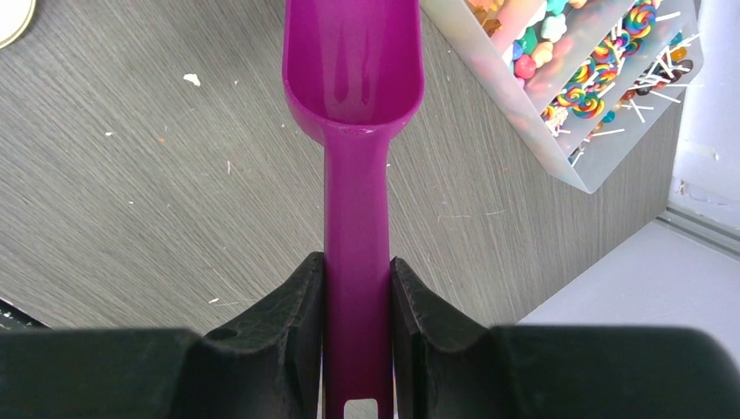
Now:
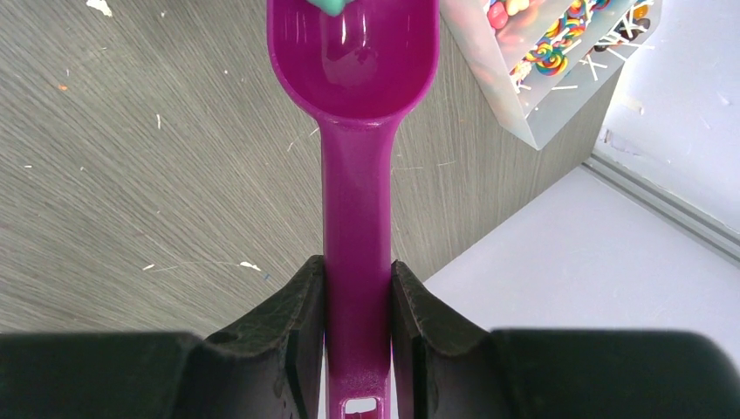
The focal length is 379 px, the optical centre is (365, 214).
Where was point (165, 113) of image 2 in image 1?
[234, 160]
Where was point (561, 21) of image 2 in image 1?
[589, 67]
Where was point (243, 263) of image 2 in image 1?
hidden
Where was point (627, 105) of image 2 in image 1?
[698, 152]
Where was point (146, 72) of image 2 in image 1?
[221, 127]
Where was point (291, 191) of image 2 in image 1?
hidden
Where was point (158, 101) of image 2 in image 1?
[229, 150]
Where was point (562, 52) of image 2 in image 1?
[597, 96]
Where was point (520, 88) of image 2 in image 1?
[559, 133]
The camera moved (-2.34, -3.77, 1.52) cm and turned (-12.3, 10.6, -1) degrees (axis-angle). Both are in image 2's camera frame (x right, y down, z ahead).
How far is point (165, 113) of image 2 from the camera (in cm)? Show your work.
Match in image 1: (234, 160)
Lens distortion: small
With the camera's turn undone = (234, 160) rotated by (12.3, -10.6, 1) degrees = (140, 60)
Disparity in y = 60 - 113 = -53 px
Pixels from centre = 60 - 214 = -154 px
Depth = (focal length · move down - pixels from centre · move ahead) / disparity = (379 · (-3.77) - (-154) · 1.52) / (-53) = (-1428.83 - (-234.08)) / (-53) = -1194.75 / (-53) = 22.5 cm
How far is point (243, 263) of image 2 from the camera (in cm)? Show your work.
Match in image 1: hidden, so can't triangulate
Depth by eye ≈ 35.2 cm
